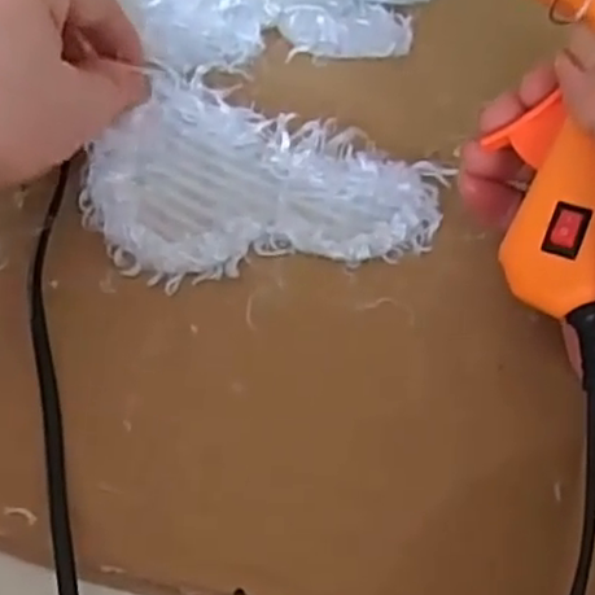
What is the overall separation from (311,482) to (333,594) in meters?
0.04

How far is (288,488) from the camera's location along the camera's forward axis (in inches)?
10.74

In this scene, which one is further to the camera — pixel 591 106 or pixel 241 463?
pixel 241 463

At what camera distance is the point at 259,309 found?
0.30 metres

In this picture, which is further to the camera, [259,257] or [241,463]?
[259,257]

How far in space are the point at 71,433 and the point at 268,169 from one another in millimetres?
119

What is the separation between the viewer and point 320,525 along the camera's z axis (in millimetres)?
266

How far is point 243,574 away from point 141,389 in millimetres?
71

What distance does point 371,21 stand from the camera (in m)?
0.36

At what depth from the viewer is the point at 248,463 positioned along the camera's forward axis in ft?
0.91

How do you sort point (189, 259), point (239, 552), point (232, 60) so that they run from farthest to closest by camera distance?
point (232, 60) > point (189, 259) > point (239, 552)

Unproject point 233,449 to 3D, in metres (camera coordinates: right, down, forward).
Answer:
(-0.020, 0.049, 0.280)

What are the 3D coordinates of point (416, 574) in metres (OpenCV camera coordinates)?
(0.036, 0.084, 0.256)

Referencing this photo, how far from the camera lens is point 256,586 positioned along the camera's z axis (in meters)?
0.26

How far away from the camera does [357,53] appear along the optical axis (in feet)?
1.16

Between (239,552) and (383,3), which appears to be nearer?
(239,552)

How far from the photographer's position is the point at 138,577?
0.864 ft

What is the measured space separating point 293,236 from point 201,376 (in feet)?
0.20

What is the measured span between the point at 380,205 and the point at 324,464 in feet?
0.32

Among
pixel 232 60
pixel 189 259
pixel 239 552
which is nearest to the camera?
pixel 239 552

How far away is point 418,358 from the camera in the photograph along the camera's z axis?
0.948 ft

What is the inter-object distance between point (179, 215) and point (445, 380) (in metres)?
0.12

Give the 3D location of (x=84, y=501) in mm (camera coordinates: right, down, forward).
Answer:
(-66, 64, 274)
